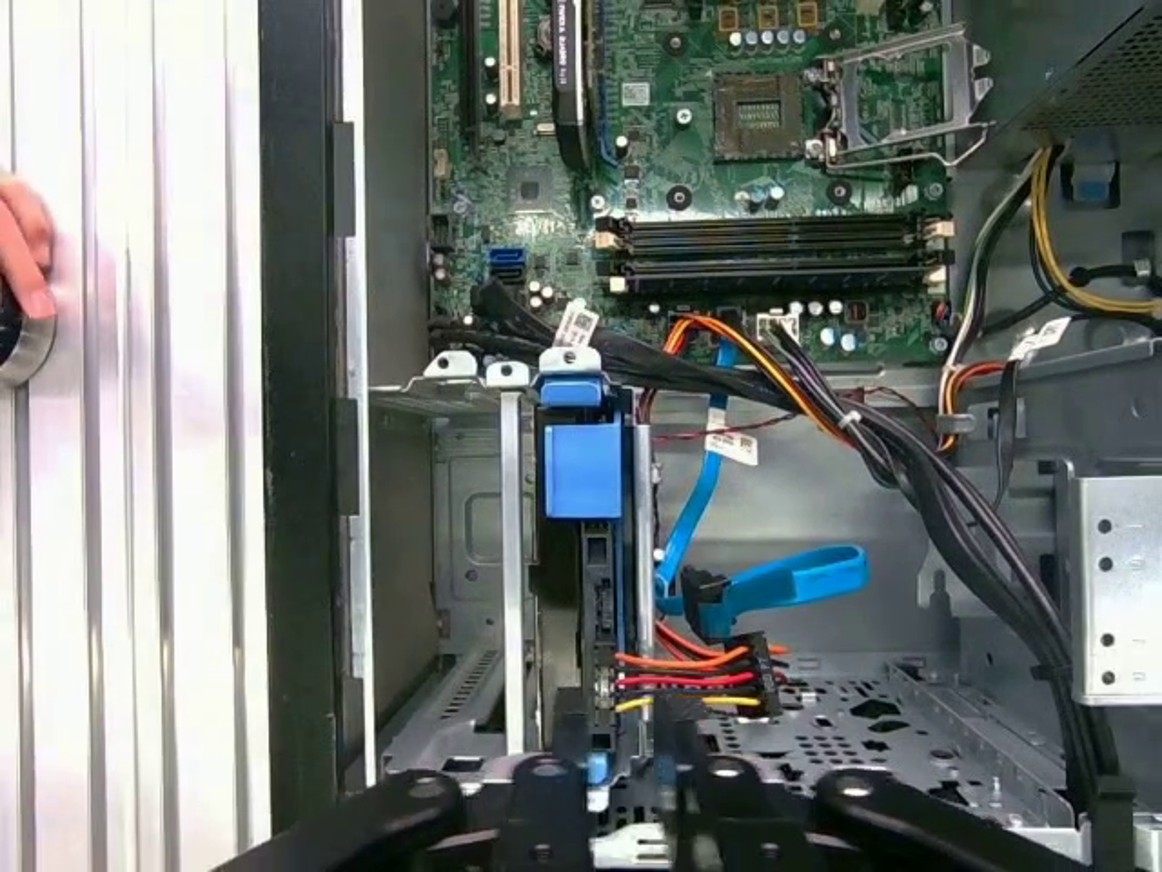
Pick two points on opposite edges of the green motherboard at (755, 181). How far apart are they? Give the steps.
Actual span ≈ 24.2 cm
Edge pixels: (433, 181), (946, 181)
Span in pixels = 946 - 433 = 513 px
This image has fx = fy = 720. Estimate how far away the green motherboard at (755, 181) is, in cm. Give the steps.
Depth = focal length × actual span / span in pixels = 720 × 24.2 / 513 = 34.0 cm
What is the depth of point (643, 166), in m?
0.343
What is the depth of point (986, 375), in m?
0.292
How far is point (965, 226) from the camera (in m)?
0.341
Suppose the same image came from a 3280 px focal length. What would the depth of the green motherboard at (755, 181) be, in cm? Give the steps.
Depth = focal length × actual span / span in pixels = 3280 × 24.2 / 513 = 154.7 cm
